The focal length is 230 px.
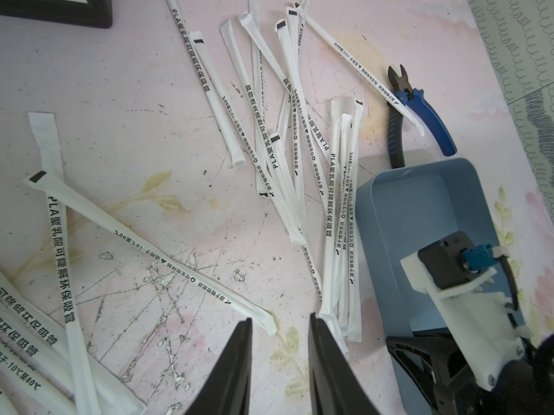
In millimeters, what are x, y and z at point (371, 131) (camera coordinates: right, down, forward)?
(128, -96, 310)

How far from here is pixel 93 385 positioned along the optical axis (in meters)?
0.179

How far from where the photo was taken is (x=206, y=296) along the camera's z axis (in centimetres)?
21.4

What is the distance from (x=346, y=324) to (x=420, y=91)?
312 millimetres

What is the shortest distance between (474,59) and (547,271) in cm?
37.5

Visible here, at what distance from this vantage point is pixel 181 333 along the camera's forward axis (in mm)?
203

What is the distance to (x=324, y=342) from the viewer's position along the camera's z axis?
7.8 cm

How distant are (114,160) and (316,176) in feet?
0.659

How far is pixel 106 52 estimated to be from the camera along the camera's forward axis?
0.221 meters

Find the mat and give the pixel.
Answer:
(97, 90)

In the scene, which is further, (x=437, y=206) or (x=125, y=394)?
(x=437, y=206)

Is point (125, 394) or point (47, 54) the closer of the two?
point (125, 394)

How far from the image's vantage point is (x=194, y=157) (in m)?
0.231

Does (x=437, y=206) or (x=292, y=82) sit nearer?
(x=292, y=82)

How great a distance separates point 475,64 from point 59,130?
63.1 cm

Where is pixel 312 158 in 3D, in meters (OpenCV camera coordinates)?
(0.042, -0.055, 0.274)

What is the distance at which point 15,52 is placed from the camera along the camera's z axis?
19.8 centimetres

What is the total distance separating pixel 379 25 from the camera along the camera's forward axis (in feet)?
1.162
